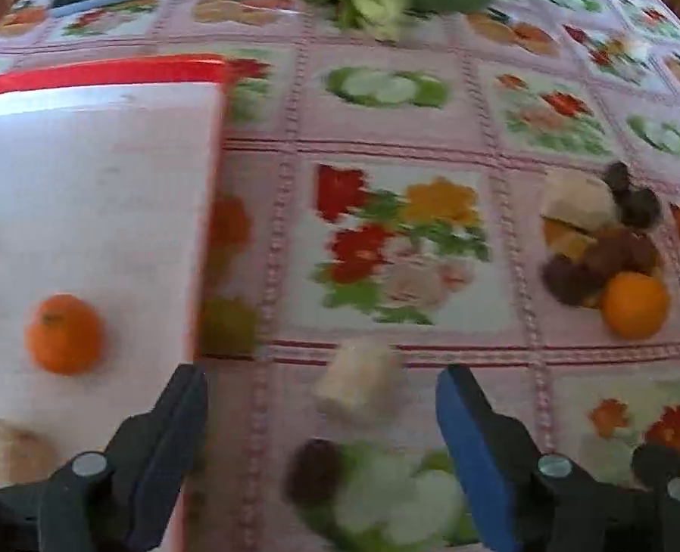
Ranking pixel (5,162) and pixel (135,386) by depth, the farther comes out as pixel (5,162).
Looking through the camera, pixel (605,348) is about 202 millimetres away.
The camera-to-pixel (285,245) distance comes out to 219 millimetres.
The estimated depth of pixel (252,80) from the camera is 286 millimetres.
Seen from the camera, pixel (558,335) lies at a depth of 205 millimetres.
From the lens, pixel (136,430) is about 85 millimetres away.
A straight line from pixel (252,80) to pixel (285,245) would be 137 millimetres long.
